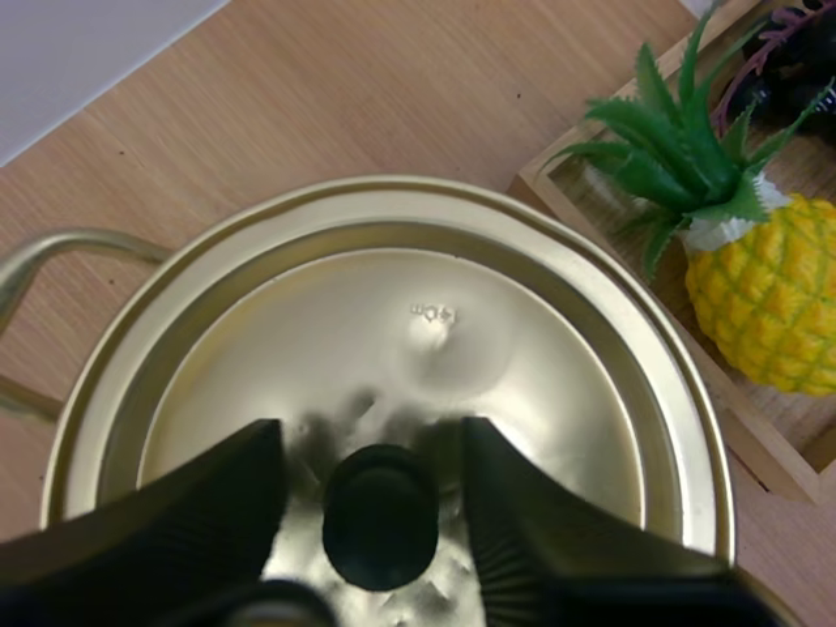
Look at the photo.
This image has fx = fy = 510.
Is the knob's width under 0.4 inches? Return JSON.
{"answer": false}

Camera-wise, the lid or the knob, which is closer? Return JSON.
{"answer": "knob"}

